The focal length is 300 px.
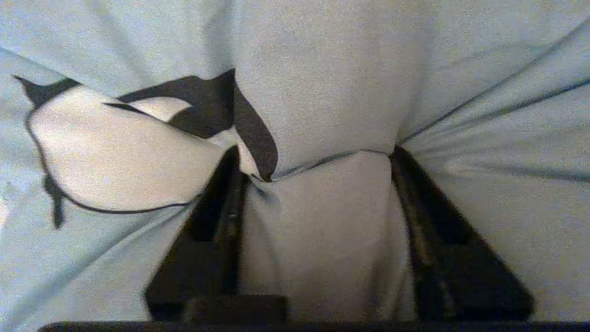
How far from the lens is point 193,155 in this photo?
12.9 cm

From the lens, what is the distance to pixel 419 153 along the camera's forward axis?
12.5cm

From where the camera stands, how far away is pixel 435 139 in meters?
0.122

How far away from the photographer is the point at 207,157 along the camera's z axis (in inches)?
5.11
